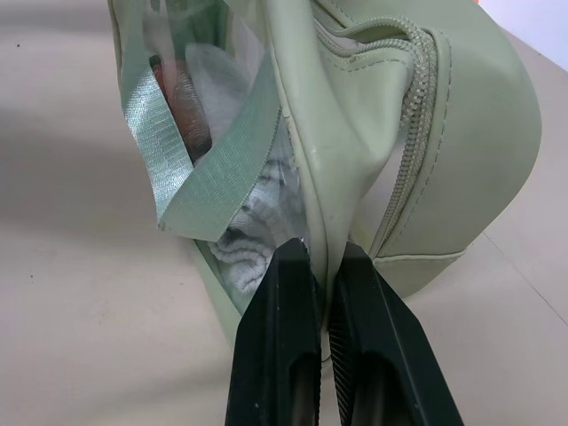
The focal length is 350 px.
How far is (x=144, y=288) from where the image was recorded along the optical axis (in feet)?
0.602

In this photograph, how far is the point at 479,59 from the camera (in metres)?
0.084

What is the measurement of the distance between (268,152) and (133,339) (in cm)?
12.4

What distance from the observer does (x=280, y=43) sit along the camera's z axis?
7.8 cm

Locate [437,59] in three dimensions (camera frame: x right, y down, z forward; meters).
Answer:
(0.037, -0.036, 0.081)

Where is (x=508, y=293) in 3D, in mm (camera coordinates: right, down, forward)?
(148, 52, 224)

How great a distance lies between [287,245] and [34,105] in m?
0.262

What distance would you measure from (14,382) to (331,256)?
0.157 meters

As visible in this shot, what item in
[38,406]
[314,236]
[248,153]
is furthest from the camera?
[38,406]

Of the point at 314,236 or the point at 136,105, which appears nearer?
the point at 314,236

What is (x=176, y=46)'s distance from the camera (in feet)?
0.645

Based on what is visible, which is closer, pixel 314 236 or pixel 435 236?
pixel 314 236

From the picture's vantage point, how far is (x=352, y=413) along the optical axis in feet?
0.226

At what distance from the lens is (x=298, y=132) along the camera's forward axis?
7.4 cm

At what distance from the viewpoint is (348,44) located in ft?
0.320

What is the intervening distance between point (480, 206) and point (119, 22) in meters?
0.202

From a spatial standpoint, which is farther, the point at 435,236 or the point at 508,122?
the point at 435,236

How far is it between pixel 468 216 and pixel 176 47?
174mm

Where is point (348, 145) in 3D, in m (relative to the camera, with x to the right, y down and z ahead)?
(0.015, -0.014, 0.076)

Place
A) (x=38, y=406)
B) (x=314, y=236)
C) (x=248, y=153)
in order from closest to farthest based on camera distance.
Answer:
(x=314, y=236) → (x=248, y=153) → (x=38, y=406)

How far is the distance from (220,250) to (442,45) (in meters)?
0.121

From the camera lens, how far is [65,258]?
186 millimetres

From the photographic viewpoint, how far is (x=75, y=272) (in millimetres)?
182
